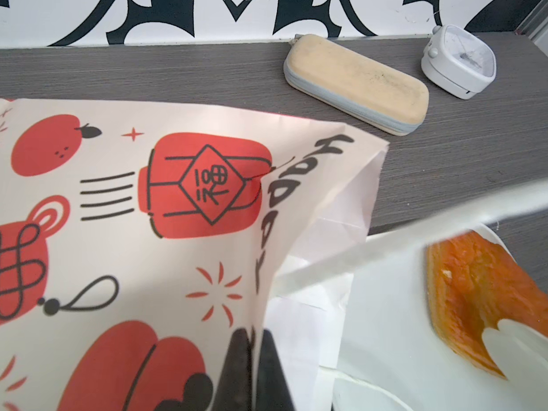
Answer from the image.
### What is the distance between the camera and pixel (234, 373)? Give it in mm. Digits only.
77

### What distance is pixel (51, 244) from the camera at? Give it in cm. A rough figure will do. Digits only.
14

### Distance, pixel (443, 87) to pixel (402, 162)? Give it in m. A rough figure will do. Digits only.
0.16

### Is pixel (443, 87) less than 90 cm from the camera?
Yes

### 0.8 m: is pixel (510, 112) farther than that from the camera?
No

